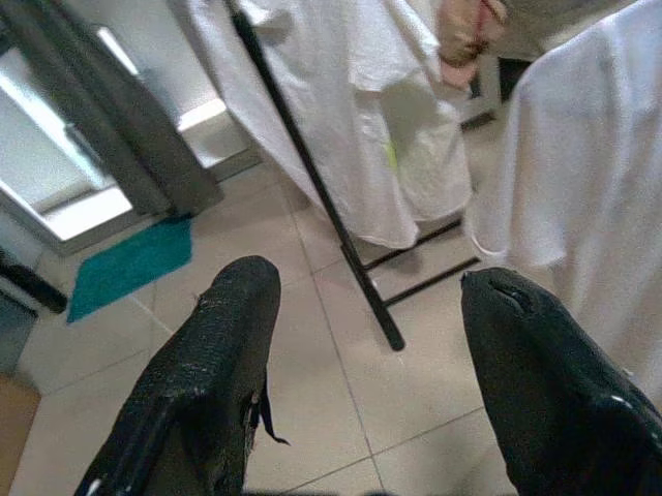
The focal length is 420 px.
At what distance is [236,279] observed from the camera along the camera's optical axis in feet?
0.282

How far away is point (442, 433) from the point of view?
828 millimetres

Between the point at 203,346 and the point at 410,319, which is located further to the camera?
the point at 410,319

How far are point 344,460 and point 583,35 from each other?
848 mm

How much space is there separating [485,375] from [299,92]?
27.51 inches

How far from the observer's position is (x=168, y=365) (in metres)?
0.062

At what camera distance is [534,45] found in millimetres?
846

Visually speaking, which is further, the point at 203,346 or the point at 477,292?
the point at 477,292

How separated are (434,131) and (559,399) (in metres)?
0.757

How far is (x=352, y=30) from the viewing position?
0.586 m

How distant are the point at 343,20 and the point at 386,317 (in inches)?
25.58

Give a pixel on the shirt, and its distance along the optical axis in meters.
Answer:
(590, 207), 0.286 meters

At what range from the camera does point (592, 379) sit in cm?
6.0

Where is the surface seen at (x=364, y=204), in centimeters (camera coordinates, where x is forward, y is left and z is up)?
(85.2, -5.7, 8.4)

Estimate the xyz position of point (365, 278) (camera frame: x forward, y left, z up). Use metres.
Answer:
(1.046, -0.072, -0.083)

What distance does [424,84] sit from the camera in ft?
2.297

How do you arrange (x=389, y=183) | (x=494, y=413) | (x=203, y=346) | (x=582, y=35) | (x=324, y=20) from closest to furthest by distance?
(x=203, y=346) < (x=494, y=413) < (x=582, y=35) < (x=324, y=20) < (x=389, y=183)

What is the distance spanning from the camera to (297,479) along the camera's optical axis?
0.861 m
